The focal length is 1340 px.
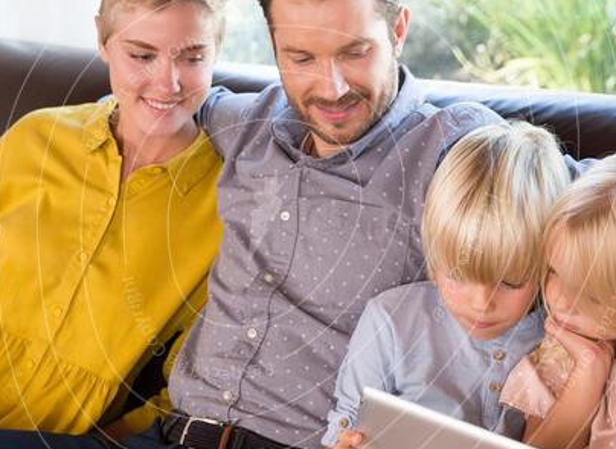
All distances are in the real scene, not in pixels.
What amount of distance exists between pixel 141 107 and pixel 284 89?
0.22m

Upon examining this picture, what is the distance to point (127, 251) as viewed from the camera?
1713 mm

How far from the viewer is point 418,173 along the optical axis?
155 centimetres

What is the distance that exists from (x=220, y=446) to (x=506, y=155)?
48 centimetres

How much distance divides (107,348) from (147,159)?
0.26 meters

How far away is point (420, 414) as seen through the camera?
128 cm

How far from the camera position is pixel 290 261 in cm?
162

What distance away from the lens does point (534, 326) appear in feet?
4.80

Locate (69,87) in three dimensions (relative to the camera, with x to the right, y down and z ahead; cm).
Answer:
(-39, -23, 221)

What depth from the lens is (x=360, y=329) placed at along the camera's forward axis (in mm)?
1506

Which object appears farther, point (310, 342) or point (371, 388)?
point (310, 342)

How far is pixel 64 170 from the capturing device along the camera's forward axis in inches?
71.0

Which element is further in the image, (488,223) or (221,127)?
(221,127)

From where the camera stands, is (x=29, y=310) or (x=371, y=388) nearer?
(x=371, y=388)

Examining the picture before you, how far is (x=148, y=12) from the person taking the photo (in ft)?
5.47

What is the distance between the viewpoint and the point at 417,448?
1311 millimetres

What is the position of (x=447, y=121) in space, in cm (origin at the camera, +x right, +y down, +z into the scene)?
(16, -12, 156)

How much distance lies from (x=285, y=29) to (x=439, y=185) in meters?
0.28

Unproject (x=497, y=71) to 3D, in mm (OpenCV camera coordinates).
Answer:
(336, -271, 2395)

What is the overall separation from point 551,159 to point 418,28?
112cm
